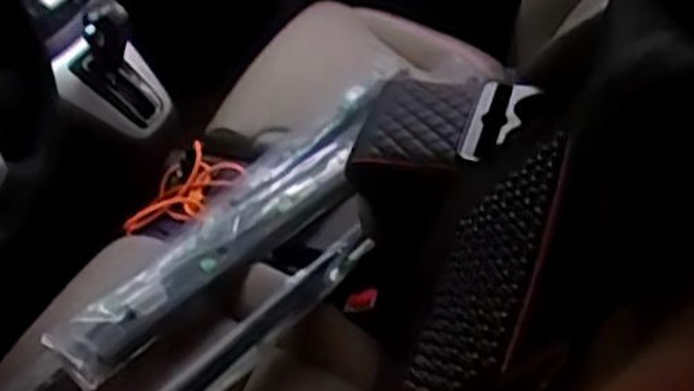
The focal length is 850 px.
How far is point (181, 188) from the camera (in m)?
1.16
